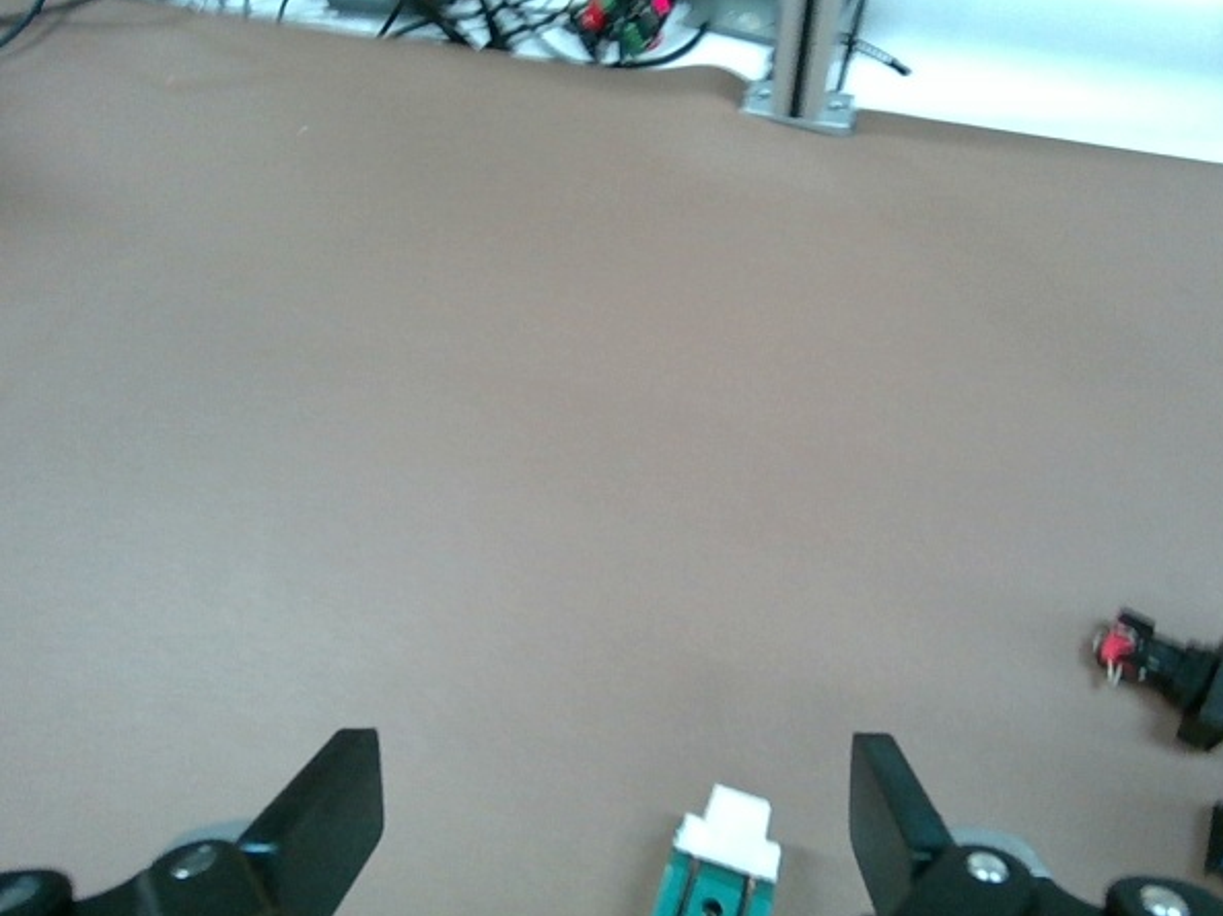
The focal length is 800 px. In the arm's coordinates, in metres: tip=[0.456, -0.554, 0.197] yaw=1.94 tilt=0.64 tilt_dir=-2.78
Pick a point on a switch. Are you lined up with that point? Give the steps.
Switch: at (713, 898)
Going straight down, the gripper lands at: (647, 875)
Offset right in the image ≈ 0.026 m
Offset up in the image ≈ -0.012 m
Image right, in the arm's axes = (cos(yaw), sin(yaw)) = (cos(1.94), sin(1.94)) = (-0.361, 0.933)
Image up, in the arm's axes = (-sin(yaw), cos(yaw)) = (-0.933, -0.361)
Move = offset right · image right + offset up · image up = 0.026 · (-0.361, 0.933) + (-0.012) · (-0.933, -0.361) = (0.002, 0.029) m
Goal = tip + move = (0.456, -0.554) + (0.002, 0.029) = (0.458, -0.525) m
Length of the move = √(0.002² + 0.029²) = 0.029 m
Lined up (within 0.02 m)? 0.029 ≥ 0.02, so no
